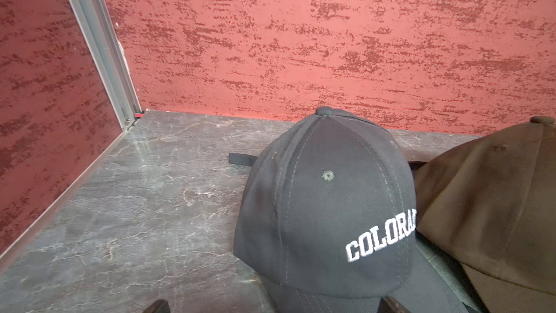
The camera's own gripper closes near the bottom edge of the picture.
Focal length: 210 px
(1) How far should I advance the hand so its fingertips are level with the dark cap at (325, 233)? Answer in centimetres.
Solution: 5.7
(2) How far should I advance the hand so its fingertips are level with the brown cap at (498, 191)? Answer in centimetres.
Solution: 9.7
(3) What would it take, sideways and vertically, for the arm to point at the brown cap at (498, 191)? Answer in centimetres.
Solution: right 19.0; up 0.5
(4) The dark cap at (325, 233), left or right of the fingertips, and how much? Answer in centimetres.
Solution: right 3.6
